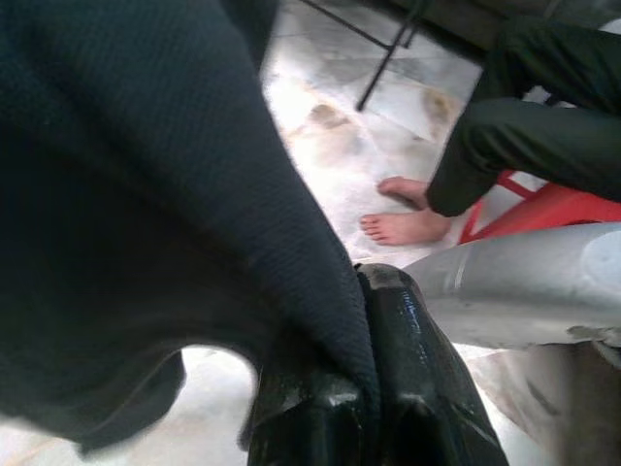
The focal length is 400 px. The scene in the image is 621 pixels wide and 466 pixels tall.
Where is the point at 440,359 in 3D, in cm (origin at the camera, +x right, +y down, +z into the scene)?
(1.9, 1.9, 6.2)

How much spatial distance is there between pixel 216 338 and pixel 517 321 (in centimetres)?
28.6

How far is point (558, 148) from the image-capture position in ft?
2.16

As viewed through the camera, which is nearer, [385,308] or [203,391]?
[385,308]

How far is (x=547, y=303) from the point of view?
0.29 metres

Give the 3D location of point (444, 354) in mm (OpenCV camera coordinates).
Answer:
(20, 19, 63)

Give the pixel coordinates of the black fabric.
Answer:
[146, 223]

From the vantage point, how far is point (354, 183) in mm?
1100

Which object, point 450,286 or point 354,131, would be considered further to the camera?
point 354,131

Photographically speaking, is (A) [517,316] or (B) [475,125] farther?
(B) [475,125]

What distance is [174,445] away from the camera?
2.215ft

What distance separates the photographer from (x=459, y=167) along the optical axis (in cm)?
80.6

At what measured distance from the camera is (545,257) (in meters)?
0.29

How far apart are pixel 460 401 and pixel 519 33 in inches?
37.20

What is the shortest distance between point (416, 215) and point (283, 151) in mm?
975

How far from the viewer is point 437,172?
867 mm

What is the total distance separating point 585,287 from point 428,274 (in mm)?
143

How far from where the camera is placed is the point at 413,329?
65mm
